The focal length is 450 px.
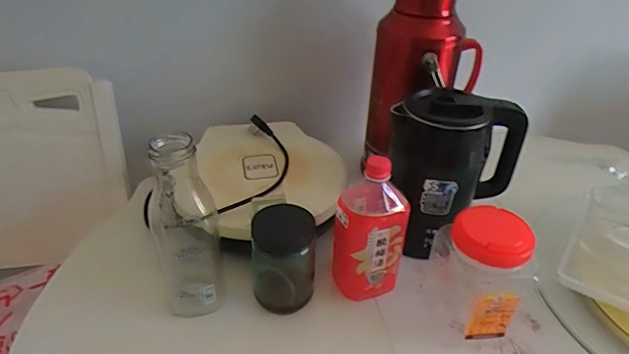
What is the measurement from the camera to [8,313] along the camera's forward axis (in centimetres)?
79.8

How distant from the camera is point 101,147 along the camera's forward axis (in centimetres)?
93.2

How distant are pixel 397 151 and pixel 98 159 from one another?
0.651 meters

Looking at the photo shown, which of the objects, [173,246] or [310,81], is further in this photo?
[310,81]

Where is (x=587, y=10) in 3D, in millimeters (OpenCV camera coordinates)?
(624, -380, 1042)

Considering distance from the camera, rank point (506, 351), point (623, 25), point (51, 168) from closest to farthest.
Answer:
point (506, 351) < point (51, 168) < point (623, 25)

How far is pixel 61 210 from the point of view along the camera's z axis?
1.059 meters

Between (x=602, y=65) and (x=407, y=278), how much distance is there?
31.74 inches

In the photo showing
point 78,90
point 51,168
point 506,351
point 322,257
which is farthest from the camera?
point 51,168

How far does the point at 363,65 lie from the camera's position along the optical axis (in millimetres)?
1073

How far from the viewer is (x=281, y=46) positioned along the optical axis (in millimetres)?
848

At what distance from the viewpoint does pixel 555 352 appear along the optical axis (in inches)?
23.89

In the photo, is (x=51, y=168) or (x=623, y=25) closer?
(x=51, y=168)

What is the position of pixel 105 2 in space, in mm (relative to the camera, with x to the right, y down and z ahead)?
(-248, -207, 532)

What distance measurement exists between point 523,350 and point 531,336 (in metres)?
0.031

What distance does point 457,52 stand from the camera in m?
0.779

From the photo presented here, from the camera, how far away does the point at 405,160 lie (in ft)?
2.222

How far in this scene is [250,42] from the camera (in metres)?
0.778

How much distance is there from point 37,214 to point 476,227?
0.989 metres

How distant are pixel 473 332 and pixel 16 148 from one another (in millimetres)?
903

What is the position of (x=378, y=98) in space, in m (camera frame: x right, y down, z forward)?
(0.122, -0.148, 0.859)

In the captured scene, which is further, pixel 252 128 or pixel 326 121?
pixel 326 121

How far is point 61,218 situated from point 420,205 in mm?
866
